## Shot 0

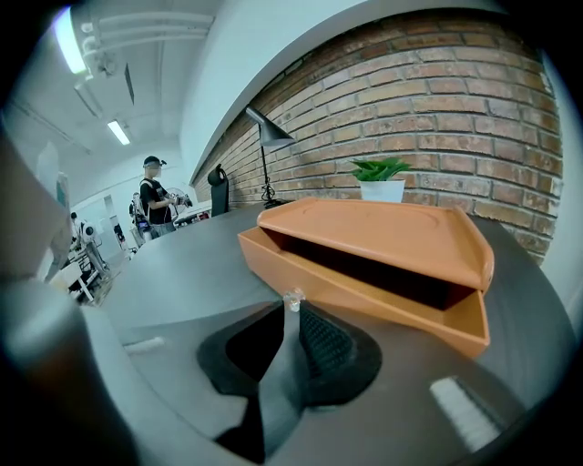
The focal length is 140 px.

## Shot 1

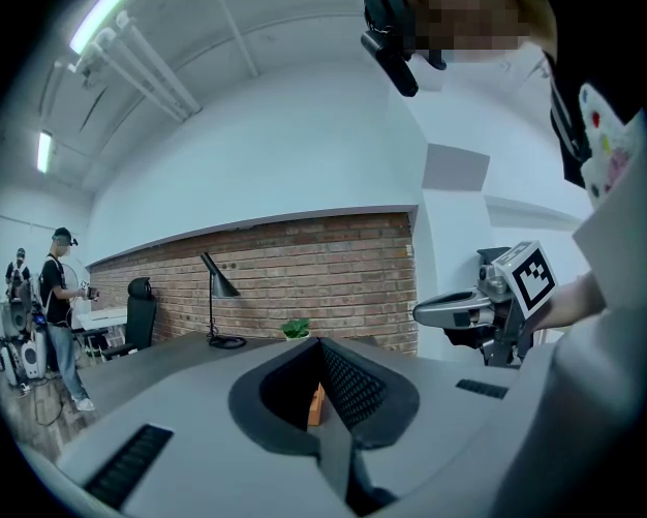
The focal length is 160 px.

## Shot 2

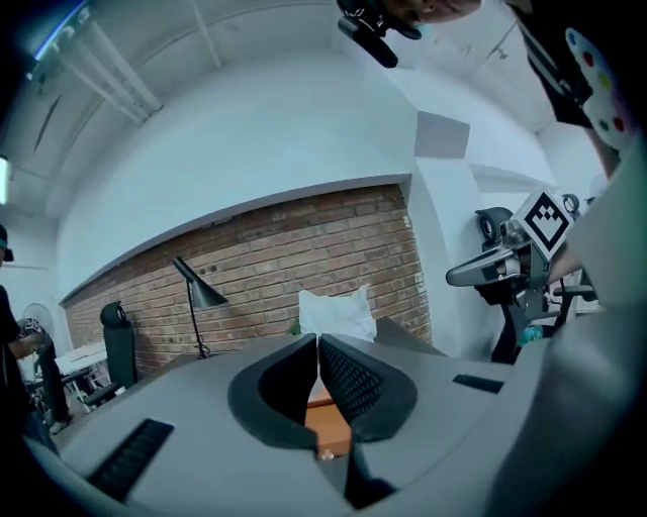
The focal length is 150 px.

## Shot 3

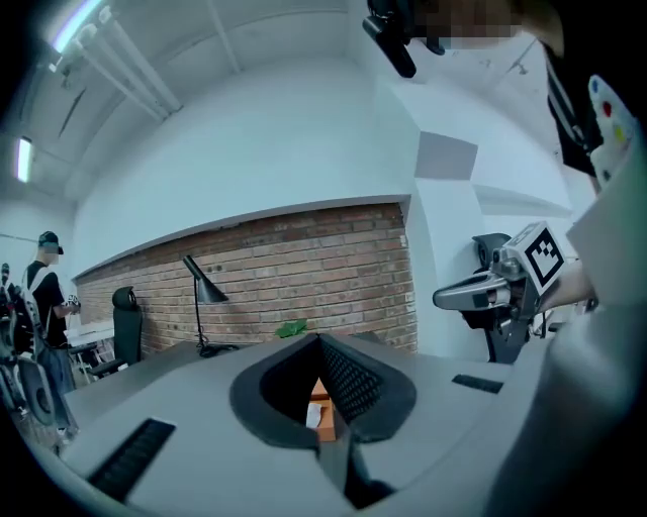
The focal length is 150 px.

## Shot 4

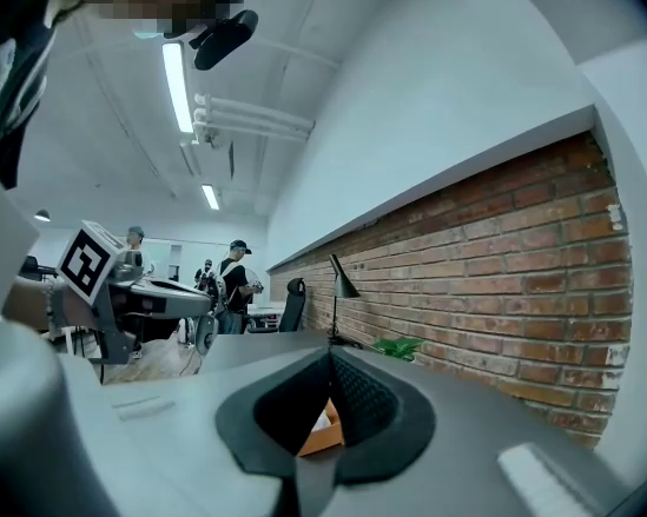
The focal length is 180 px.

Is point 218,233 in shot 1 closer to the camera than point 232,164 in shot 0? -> yes
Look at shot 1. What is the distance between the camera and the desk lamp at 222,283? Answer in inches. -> 29.4 in
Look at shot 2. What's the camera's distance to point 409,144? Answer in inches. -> 23.1 in
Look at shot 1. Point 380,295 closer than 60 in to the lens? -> yes
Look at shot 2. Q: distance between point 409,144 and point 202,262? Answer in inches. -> 48.5 in
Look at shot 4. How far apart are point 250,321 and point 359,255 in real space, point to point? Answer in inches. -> 62.1 in
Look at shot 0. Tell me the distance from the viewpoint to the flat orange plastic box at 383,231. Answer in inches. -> 4.3 in
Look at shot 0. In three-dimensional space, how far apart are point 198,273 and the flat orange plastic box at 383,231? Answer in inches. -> 11.9 in
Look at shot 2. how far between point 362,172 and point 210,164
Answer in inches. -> 29.4 in
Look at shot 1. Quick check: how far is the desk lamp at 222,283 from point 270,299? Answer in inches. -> 11.1 in
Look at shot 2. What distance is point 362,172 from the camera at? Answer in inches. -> 24.7 in
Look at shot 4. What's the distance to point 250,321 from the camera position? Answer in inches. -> 77.0 in
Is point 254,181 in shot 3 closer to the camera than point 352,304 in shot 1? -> yes
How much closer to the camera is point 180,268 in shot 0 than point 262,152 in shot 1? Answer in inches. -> 21.7 in
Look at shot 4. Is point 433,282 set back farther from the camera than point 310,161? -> no
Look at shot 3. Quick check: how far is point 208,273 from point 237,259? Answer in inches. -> 9.0 in
